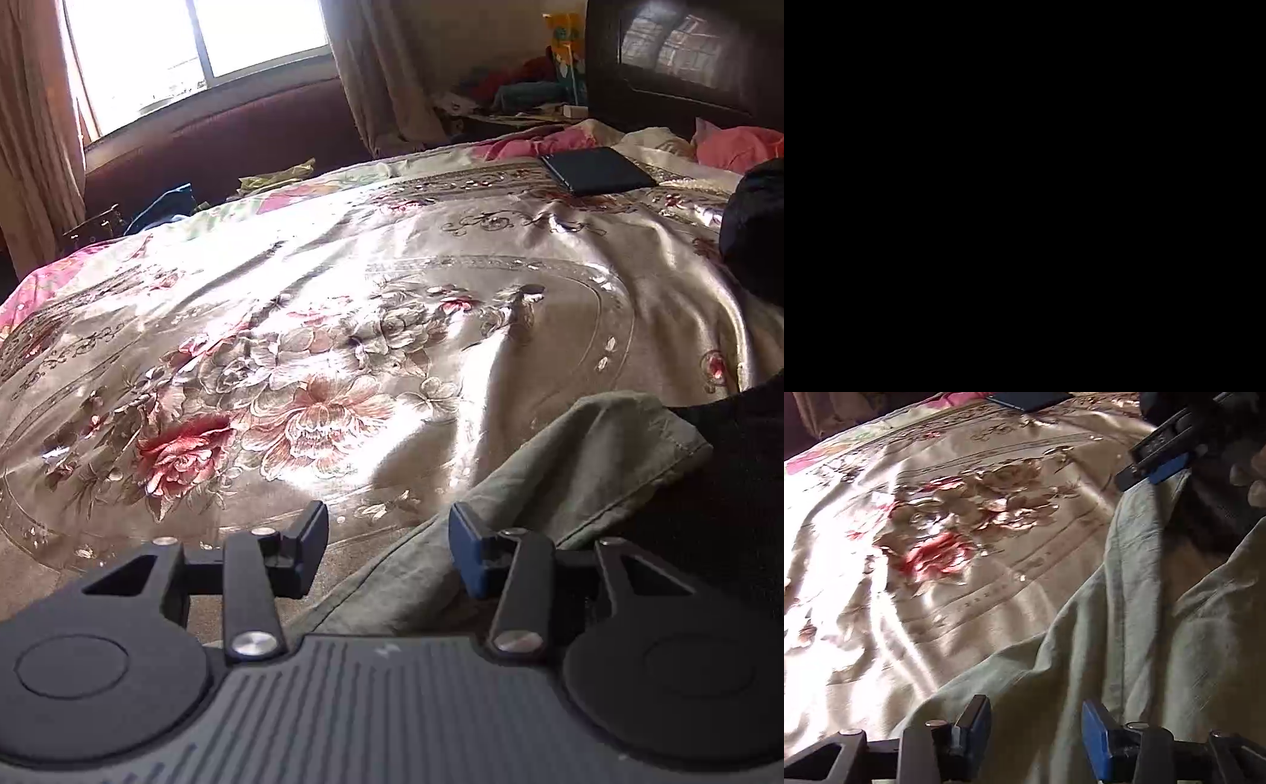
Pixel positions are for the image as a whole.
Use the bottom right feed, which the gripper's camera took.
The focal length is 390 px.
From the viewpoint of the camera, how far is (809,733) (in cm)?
25.5

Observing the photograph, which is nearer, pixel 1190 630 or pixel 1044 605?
pixel 1190 630

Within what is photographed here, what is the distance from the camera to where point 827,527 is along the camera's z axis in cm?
54.4

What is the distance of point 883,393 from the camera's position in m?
1.802

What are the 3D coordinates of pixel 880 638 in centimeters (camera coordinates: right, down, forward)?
(-12.9, 4.4, 33.3)

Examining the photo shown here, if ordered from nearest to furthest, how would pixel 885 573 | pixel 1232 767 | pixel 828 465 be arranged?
pixel 1232 767
pixel 885 573
pixel 828 465

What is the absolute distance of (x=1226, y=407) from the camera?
0.752ft

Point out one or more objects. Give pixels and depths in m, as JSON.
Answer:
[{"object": "flowered satin bedspread", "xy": [926, 511], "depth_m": 0.523}]

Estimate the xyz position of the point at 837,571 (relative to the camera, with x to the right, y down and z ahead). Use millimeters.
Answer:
(-230, -23, 443)

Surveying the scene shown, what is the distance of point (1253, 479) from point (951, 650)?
27.5 centimetres

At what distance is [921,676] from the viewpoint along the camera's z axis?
0.296 m

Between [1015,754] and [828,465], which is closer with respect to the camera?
[1015,754]

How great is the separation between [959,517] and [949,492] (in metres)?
0.092

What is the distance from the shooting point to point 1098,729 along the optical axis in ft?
0.339

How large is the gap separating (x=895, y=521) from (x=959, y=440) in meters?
0.340

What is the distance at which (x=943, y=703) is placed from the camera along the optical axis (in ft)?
0.820

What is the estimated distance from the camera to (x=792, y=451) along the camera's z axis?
1.736 metres

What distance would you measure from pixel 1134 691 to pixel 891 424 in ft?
3.625
